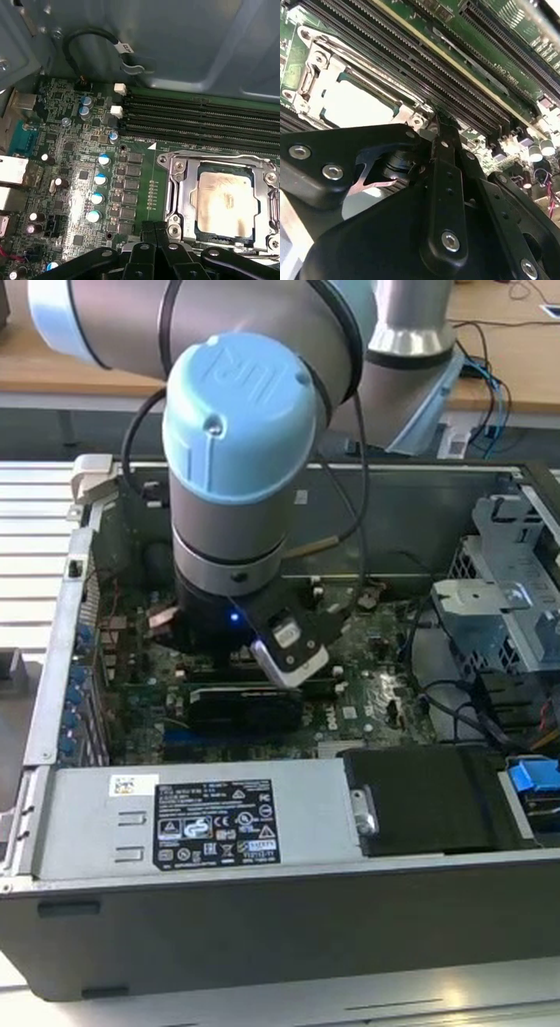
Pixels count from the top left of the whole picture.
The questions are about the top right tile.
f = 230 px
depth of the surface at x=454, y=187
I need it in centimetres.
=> about 8.4 cm
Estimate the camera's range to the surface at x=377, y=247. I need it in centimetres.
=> about 5.9 cm
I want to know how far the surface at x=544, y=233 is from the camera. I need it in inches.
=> about 3.5 in
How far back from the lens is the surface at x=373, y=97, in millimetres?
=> about 145 mm
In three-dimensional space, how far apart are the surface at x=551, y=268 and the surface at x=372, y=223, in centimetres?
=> about 6.5 cm
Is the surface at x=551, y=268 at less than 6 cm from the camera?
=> nope
